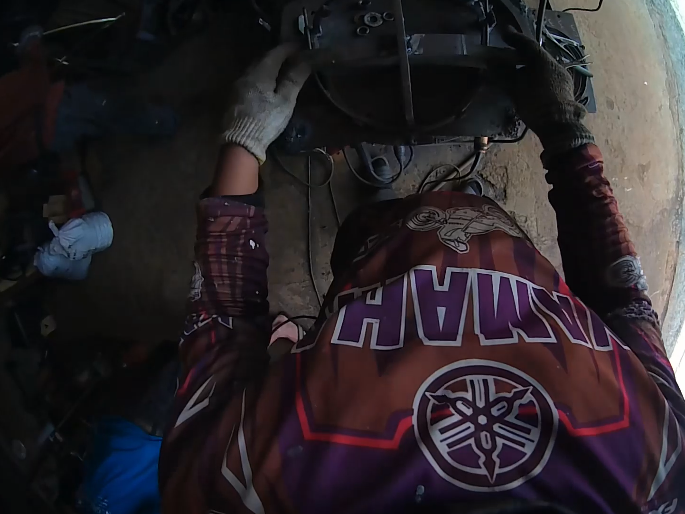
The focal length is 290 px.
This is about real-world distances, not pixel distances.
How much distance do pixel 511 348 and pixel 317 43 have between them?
0.440 metres

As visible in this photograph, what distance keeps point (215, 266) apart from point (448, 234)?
0.238m

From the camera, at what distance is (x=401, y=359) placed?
18.3cm

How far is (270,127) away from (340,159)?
36.61 inches

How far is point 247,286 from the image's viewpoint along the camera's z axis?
12.56 inches

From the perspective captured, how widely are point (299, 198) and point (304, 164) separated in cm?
15.7

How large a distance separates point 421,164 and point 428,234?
1.013 metres

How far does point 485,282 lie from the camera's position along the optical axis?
21.9 cm

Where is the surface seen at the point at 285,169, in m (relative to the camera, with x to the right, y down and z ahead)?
(-0.266, -0.395, 1.273)

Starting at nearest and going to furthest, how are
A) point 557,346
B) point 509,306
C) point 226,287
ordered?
point 557,346 → point 509,306 → point 226,287

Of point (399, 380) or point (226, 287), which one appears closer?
point (399, 380)

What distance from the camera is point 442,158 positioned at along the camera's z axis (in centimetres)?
112.6

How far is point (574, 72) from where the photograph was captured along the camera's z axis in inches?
18.19

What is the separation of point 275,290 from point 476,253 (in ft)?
4.558

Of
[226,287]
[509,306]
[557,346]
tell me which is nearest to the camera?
[557,346]

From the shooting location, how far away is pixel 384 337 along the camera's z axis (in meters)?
0.208

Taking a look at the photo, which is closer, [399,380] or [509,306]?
[399,380]

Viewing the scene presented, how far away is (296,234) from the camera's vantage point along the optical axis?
1.365 m

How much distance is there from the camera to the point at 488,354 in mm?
172

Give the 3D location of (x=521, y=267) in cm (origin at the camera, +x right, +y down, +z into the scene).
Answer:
(15.8, 0.9, 22.6)

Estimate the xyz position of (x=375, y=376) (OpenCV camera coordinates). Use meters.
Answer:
(0.019, 0.074, 0.170)

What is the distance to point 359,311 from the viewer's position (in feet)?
0.757
